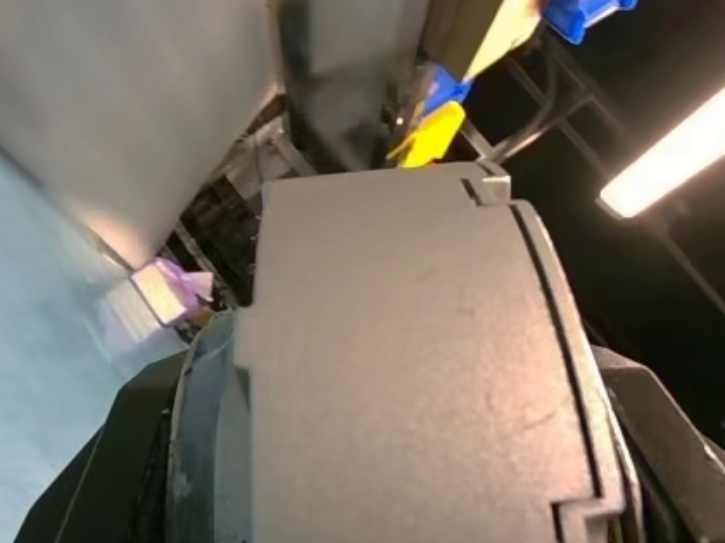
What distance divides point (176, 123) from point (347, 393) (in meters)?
0.803

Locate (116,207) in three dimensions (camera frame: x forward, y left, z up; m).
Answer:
(0.832, 0.309, 0.079)

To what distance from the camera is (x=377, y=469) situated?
62 millimetres

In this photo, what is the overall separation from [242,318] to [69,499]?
0.082 feet

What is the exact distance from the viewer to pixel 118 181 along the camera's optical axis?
2.664 feet

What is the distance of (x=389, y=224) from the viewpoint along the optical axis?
7.7 centimetres

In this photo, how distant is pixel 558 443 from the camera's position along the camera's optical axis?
0.208 feet

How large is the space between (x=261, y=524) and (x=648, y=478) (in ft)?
0.123

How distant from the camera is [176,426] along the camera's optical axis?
72mm

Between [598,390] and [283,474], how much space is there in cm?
3.1

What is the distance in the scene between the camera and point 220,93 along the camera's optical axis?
0.820 metres

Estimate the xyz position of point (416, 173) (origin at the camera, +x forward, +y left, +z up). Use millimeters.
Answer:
(83, -7, 12)

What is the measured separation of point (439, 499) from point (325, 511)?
1.0cm

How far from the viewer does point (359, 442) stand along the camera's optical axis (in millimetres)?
63

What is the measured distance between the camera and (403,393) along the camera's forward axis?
0.213 feet

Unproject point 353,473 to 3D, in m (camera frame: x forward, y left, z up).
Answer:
(0.061, 0.001, -0.018)

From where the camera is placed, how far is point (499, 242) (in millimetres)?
75
